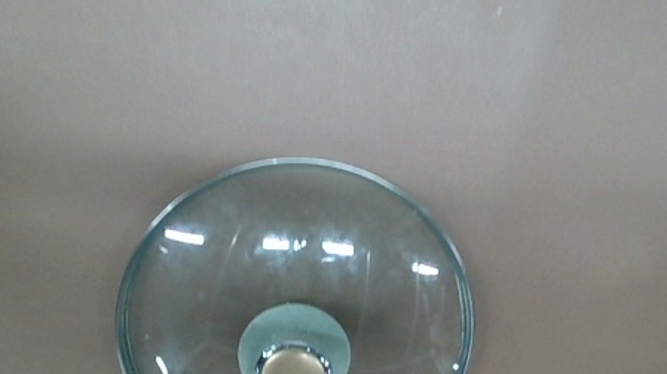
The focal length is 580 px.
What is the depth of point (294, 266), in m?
0.381
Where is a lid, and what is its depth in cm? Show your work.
Location: (299, 256)
Opposite edges: (115, 324), (474, 324)
Apparent size = 474 - 115 = 359 px
True size ≈ 24.1 cm
Distance = focal length * true size / apparent size = 580 * 24.1 / 359 = 38.9 cm
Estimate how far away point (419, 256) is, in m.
0.383
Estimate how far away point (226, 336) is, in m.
0.390
